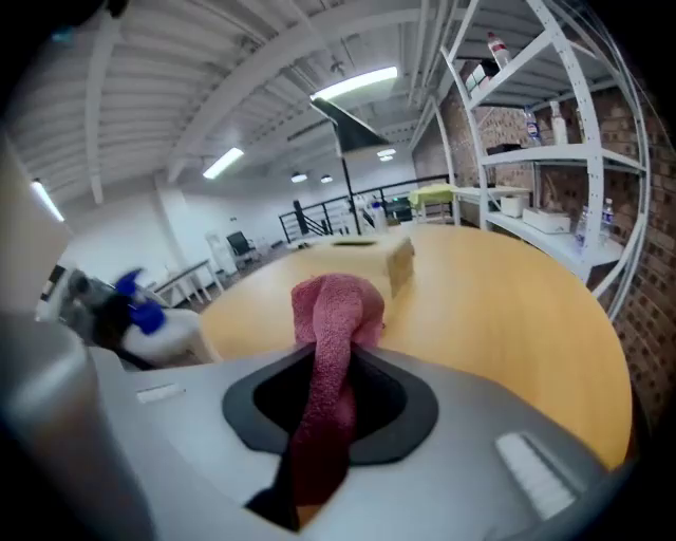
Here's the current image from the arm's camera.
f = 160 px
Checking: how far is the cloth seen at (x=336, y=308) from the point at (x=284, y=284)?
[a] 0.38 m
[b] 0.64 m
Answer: [a]
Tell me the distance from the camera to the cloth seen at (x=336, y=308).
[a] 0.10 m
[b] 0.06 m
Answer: [a]
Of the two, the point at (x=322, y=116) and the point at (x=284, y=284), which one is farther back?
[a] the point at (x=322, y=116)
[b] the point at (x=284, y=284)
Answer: [a]
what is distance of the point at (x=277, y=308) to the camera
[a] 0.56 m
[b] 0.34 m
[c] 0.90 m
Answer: [b]
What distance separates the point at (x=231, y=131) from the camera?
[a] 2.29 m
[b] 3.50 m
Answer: [a]
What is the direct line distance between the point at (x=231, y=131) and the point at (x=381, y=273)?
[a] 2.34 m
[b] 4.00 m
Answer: [b]
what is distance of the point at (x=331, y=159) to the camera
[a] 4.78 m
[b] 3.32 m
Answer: [a]
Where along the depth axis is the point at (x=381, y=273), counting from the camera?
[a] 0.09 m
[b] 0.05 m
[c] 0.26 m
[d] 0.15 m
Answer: [c]
